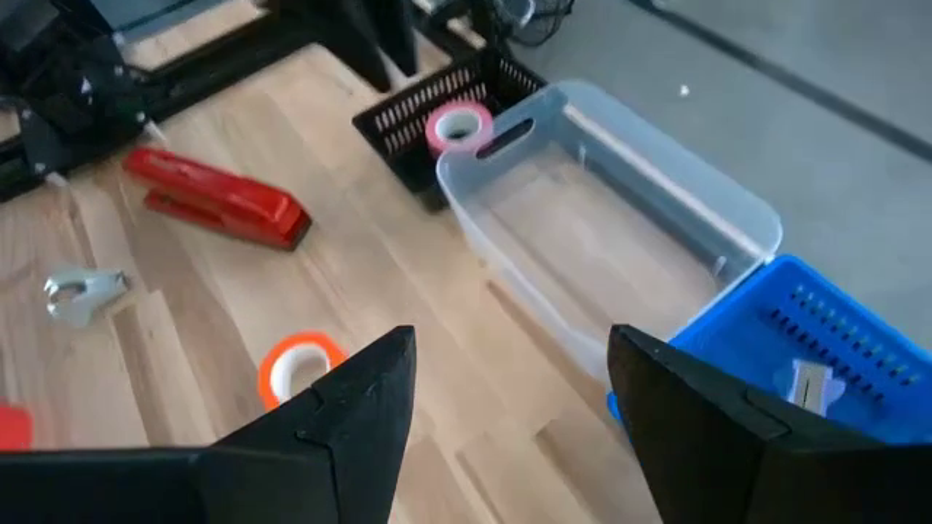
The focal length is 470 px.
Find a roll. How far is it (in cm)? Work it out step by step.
Location: (309, 348)
Opposite edges: (257, 389), (329, 339)
Size in pixels = √((329 - 257)² + (389 - 339)²) = 88 px
True size ≈ 5.9 cm
Distance from the camera = focal length · true size / size in pixels = 470 · 5.9 / 88 = 31.5 cm
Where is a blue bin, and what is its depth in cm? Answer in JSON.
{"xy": [788, 318], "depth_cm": 30.6}
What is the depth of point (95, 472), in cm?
3.4
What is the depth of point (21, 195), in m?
0.50
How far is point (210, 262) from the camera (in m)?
0.42
